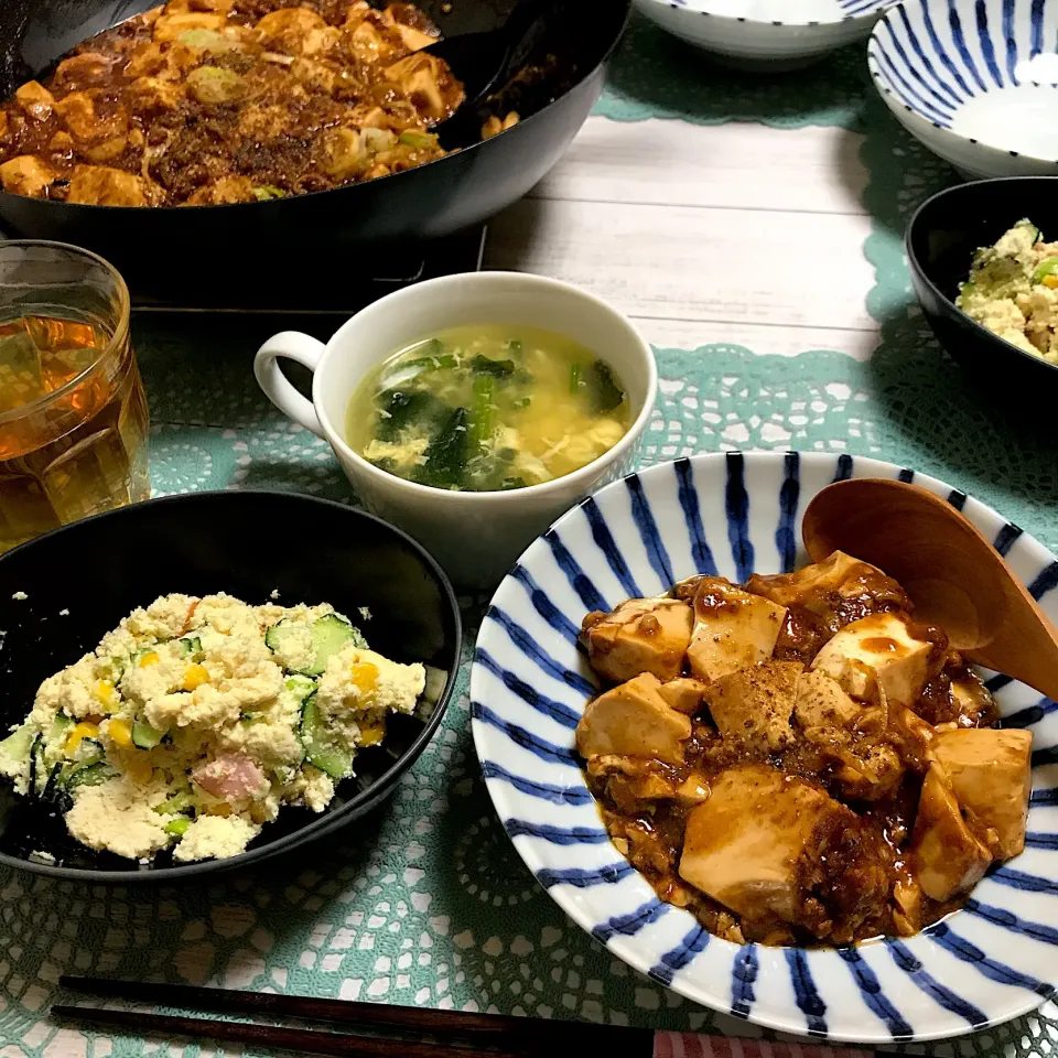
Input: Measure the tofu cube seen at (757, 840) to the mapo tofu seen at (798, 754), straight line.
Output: 1.5 inches
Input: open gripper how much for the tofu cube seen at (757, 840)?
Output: 1.9 inches
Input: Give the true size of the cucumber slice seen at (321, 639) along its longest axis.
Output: 1.3 inches
